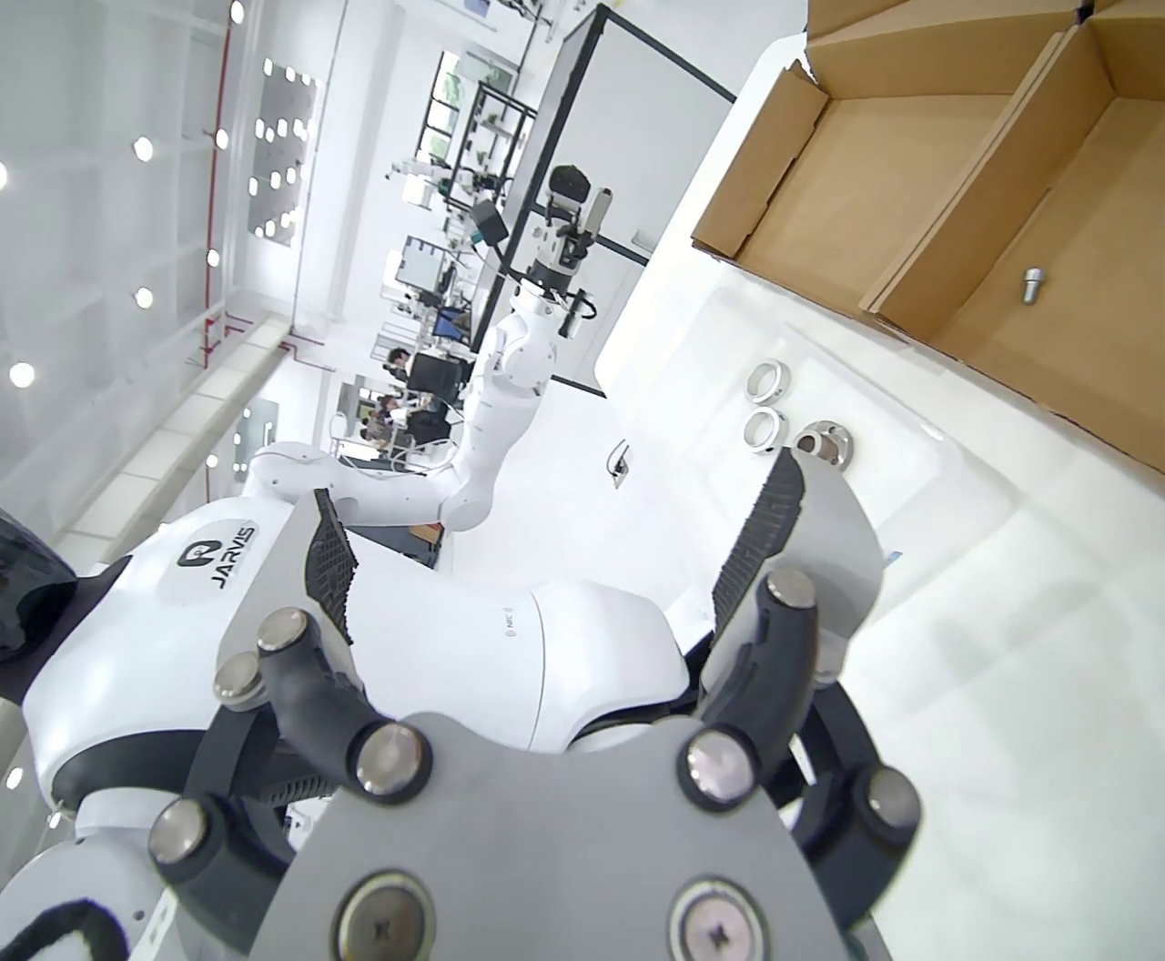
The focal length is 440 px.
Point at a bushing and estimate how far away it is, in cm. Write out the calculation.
Position in the image: (823, 442)
Edge pixels: (805, 428), (853, 454)
Size in the image = √((853 - 805)² + (454 - 428)²) = 55 px
Physical size ≈ 4.4 cm
Distance = focal length · physical size / size in the image = 440 · 4.4 / 55 = 35.2 cm
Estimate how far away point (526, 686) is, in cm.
44.3
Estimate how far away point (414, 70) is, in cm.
525.3
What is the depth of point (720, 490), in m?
0.50
